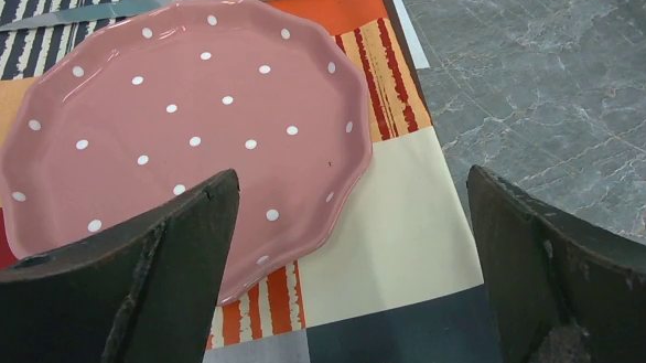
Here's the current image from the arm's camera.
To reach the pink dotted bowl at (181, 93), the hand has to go left.
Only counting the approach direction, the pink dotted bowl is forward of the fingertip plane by 10.2 cm.
